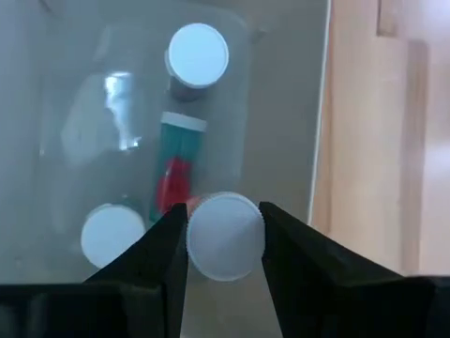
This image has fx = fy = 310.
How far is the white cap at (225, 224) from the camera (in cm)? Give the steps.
Actual span ≈ 2.7 cm
Opposite edges: (225, 192), (225, 281)
Span in pixels = 281 - 192 = 89 px
Depth = focal length × actual span / span in pixels = 310 × 2.7 / 89 = 9.4 cm
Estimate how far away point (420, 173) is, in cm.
21.5
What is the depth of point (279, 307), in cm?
8.5
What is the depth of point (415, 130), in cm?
21.4
